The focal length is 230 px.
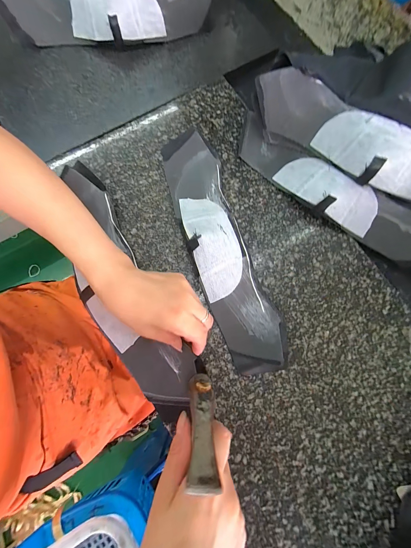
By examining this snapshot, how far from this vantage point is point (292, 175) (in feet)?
1.075

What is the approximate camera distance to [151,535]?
159 mm

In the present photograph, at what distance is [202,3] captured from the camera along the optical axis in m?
0.383

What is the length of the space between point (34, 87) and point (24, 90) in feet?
0.059

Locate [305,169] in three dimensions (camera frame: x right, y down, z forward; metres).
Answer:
(0.141, -0.147, 0.321)

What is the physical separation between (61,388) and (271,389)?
286mm

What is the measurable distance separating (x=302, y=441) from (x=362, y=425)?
77 millimetres

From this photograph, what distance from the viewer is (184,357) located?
284mm

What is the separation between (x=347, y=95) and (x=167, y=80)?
27.6 cm

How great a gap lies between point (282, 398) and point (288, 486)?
93 millimetres

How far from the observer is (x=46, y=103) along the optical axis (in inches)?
14.34

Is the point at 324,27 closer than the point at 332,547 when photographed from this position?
No

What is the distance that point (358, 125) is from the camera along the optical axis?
268 mm

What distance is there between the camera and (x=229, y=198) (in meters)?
0.335

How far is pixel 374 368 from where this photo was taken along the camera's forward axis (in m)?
0.291

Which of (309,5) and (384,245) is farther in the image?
(309,5)

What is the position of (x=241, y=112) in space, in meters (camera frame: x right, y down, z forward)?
(0.058, -0.262, 0.370)

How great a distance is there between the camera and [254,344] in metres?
0.287

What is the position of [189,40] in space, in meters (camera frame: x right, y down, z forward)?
(-0.028, -0.414, 0.404)

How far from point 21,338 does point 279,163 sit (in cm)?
44.4

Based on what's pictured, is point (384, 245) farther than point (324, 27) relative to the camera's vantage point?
No
